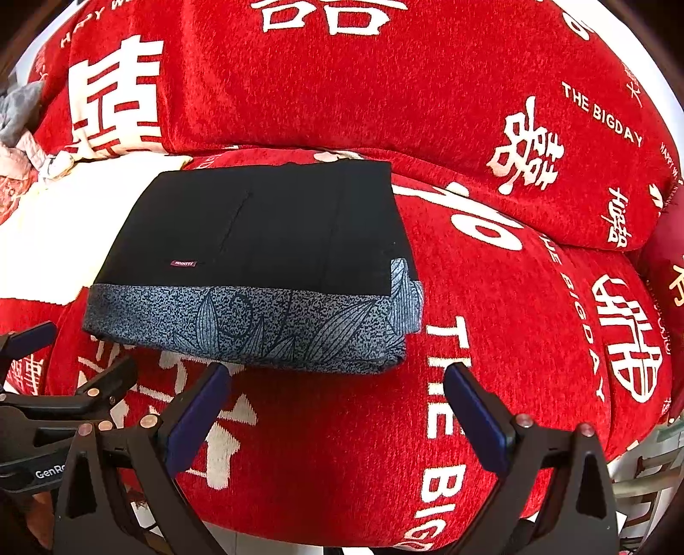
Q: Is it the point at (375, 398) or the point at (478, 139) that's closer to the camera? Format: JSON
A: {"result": "point at (375, 398)"}
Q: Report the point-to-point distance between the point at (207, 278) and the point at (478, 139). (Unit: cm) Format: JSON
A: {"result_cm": 44.8}
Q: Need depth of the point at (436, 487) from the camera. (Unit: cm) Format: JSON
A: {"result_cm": 15.9}
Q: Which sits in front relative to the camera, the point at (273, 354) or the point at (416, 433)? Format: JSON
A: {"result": "point at (273, 354)"}
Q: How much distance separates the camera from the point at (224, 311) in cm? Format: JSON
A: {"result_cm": 15.7}
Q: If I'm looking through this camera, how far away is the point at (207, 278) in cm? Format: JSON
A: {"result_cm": 16.6}
